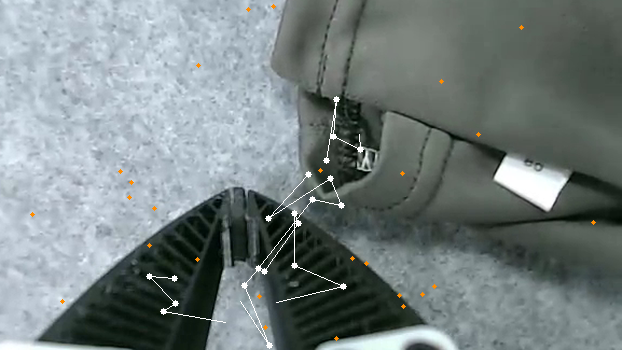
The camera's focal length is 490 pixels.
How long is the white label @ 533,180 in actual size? 1.5 centimeters.
